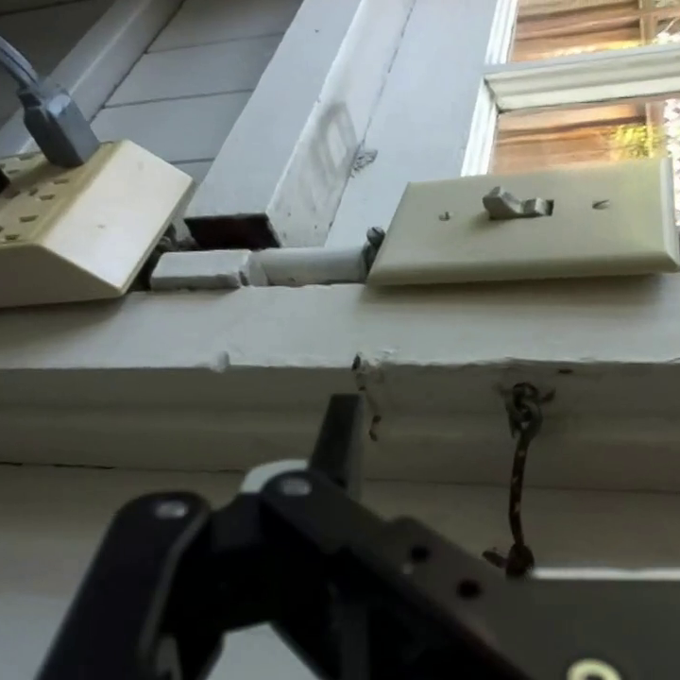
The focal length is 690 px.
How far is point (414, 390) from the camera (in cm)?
25.0
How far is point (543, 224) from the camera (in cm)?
25.7
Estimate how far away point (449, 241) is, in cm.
26.4
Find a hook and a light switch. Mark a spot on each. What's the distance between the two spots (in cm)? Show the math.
Hook: pixel (517, 481), depth ≈ 23.6 cm
Light switch: pixel (524, 221), depth ≈ 26.1 cm
Offset in the image plane ≈ 9.3 cm
Depth offset = 26.1 - 23.6 = 2.5 cm
Total distance = √(offset in the image plane² + depth offset²) = √(9.3² + 2.5²) = 9.6 cm
